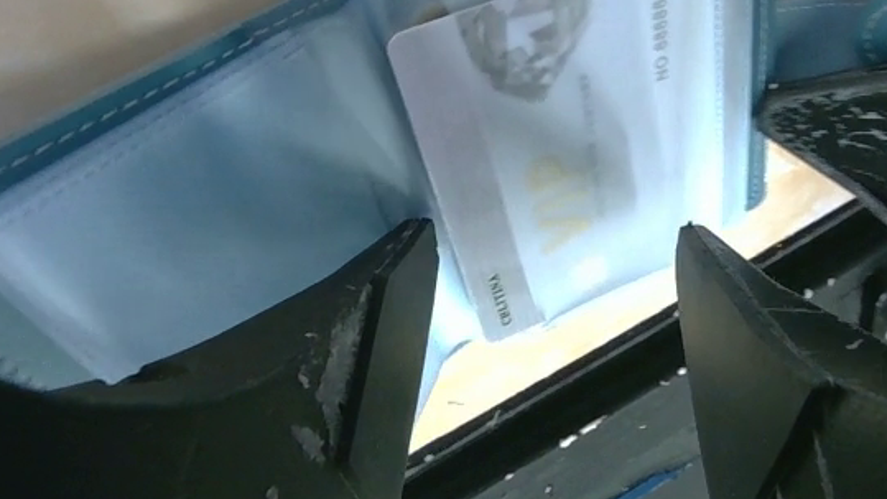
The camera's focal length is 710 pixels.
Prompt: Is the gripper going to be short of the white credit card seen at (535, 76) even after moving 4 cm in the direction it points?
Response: no

